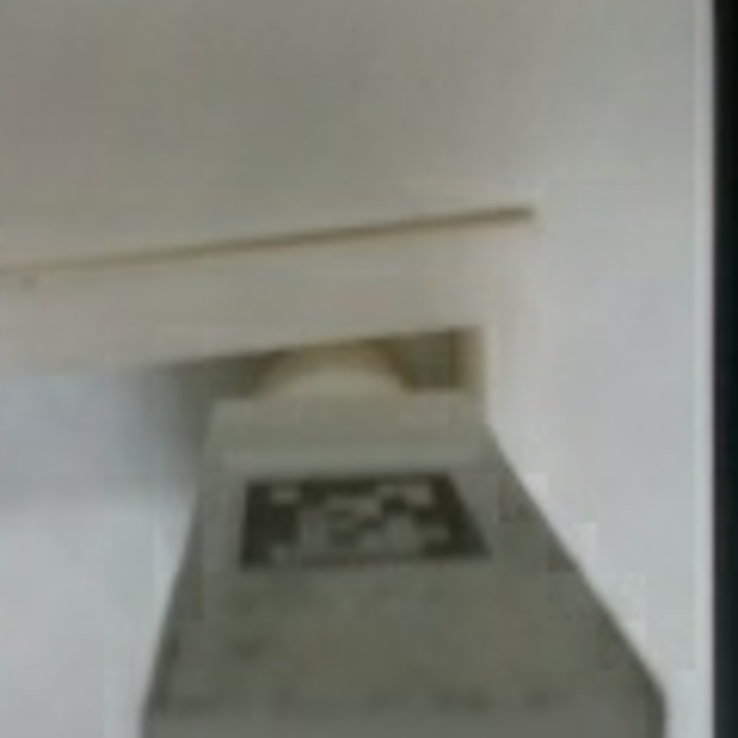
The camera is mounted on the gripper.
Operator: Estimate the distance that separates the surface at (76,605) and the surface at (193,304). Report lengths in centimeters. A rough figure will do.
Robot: around 4 cm
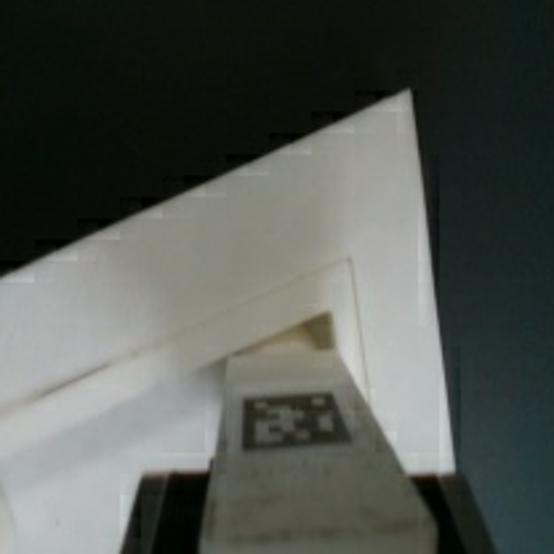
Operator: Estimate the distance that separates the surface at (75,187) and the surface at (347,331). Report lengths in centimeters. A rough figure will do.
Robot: around 9 cm
